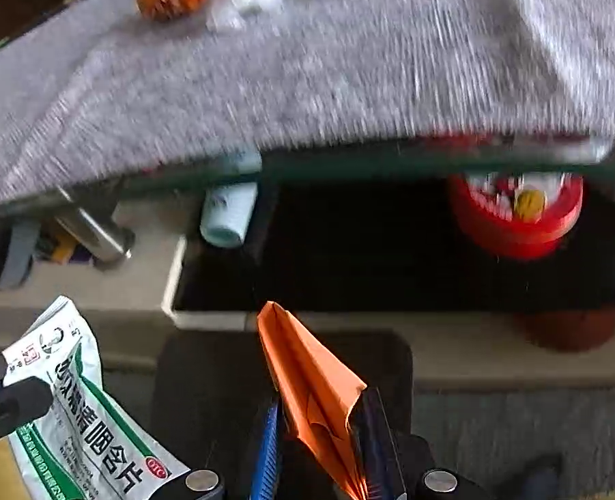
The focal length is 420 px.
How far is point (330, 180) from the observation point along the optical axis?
159 mm

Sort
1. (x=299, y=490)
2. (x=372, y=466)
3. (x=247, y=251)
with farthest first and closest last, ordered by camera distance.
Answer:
1. (x=247, y=251)
2. (x=299, y=490)
3. (x=372, y=466)

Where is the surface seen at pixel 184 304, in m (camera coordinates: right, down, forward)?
(-0.106, 0.046, 0.349)

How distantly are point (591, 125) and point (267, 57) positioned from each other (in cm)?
15.7

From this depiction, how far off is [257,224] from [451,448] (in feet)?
1.051

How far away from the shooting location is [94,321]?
393mm

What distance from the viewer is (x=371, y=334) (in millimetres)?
275

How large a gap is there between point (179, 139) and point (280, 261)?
18.0cm

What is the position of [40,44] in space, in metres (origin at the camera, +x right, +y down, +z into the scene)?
(-0.337, -0.274, 0.410)

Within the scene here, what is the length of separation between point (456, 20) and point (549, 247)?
7.34 inches

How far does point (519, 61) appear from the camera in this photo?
0.157 m

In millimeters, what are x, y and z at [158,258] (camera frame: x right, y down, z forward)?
(-137, 6, 369)

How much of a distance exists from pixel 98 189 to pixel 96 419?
0.107 metres

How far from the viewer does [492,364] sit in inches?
15.63

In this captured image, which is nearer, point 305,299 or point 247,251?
point 305,299

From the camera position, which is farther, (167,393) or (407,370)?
(167,393)

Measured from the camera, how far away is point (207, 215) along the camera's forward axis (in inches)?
13.61

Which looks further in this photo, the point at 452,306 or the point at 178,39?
the point at 452,306

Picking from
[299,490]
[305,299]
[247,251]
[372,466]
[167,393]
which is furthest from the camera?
[247,251]

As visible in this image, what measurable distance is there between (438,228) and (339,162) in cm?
19.5

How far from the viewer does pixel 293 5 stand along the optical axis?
23.7 centimetres

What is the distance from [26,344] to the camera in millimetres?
150

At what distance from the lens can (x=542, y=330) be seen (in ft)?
1.126
